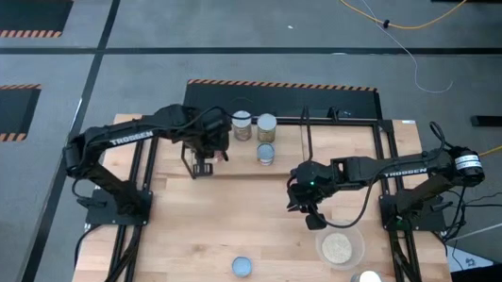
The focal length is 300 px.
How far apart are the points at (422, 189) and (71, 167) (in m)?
0.892
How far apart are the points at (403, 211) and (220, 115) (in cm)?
62.3
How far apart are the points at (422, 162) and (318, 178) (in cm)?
23.2
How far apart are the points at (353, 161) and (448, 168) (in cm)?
20.0
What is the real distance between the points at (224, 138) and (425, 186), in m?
0.568
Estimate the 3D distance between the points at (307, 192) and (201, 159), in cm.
30.8
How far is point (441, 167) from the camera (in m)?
0.652
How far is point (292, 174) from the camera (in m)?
0.873
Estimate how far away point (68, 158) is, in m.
0.674
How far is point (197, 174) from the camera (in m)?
0.837
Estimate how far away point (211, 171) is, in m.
0.839
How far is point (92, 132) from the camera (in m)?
0.650
